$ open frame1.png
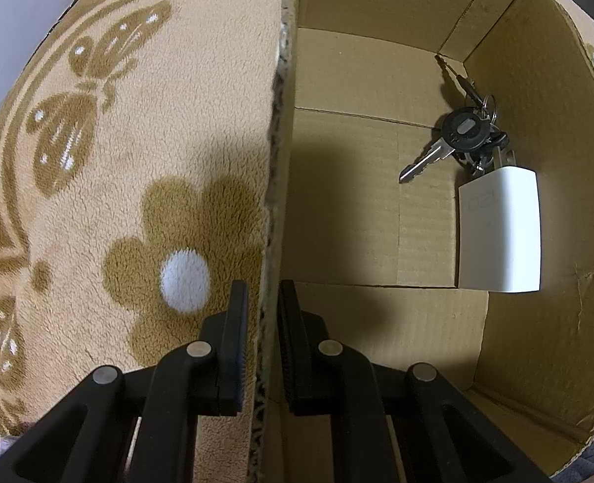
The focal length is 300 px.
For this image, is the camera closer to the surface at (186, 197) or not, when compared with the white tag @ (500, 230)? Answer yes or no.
no
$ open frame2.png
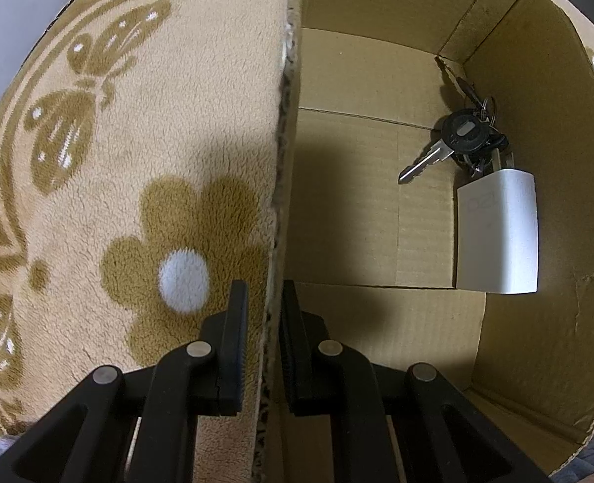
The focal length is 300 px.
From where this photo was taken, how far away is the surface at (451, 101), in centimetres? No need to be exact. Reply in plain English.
Along the camera's viewing axis, the surface at (451, 101) is 18 cm out.
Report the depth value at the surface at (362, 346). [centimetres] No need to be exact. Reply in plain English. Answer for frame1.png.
The scene depth at the surface at (362, 346) is 16 cm.
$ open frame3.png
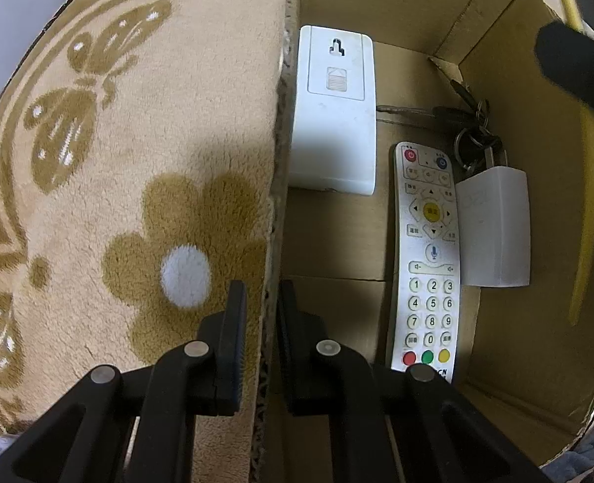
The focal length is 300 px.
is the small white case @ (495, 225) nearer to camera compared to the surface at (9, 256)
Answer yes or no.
yes
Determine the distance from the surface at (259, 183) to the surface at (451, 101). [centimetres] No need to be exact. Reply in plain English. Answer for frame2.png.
Going straight from the surface at (259, 183) to the surface at (451, 101) covers 15 cm.
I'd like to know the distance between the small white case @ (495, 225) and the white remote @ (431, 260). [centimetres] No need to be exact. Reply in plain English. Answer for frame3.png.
As the crow flies, the small white case @ (495, 225) to the white remote @ (431, 260) is 4 cm.
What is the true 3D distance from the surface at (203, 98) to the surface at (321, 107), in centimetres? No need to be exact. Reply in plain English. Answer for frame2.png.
From the surface at (203, 98) to the surface at (321, 107) it is 8 cm.
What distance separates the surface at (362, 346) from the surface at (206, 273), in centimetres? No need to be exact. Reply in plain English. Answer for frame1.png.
The Euclidean distance from the surface at (362, 346) to the surface at (206, 273) measures 10 cm.
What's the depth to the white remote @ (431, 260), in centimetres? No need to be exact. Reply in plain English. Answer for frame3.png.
The picture puts the white remote @ (431, 260) at a depth of 16 cm.
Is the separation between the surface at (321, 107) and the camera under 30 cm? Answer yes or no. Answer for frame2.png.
yes
